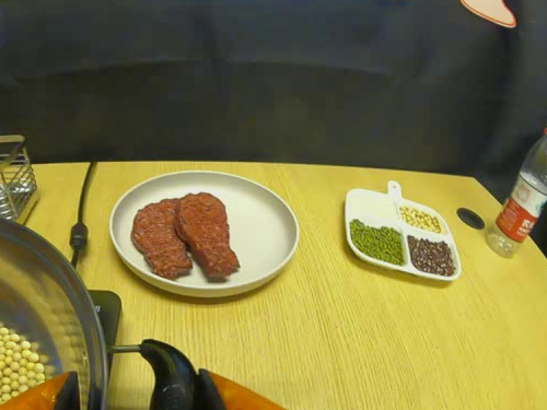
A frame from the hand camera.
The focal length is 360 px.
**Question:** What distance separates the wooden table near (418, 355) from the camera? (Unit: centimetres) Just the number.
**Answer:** 29.8

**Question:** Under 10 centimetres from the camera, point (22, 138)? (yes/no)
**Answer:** no

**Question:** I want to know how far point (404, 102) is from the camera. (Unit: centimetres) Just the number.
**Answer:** 59.0

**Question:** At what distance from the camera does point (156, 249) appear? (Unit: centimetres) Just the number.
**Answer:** 32.5

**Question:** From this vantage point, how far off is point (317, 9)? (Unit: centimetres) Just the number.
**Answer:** 47.2

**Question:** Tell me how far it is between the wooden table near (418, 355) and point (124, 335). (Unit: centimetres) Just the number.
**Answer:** 28.1

